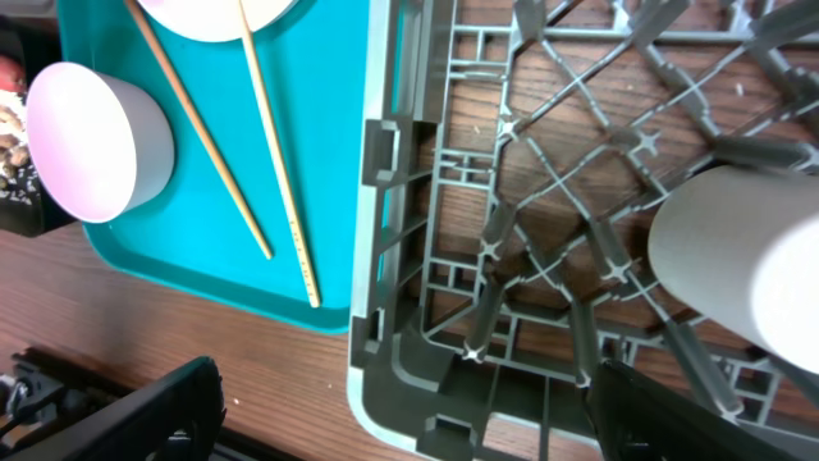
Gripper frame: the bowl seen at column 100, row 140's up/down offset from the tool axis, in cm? up by 0.3
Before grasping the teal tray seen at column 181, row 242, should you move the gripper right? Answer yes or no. No.
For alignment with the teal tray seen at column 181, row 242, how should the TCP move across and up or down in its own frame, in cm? left by 20.0 / down by 9.1
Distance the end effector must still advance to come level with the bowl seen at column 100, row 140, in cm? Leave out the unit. 23.6
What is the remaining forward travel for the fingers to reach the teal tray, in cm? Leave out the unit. 25.3
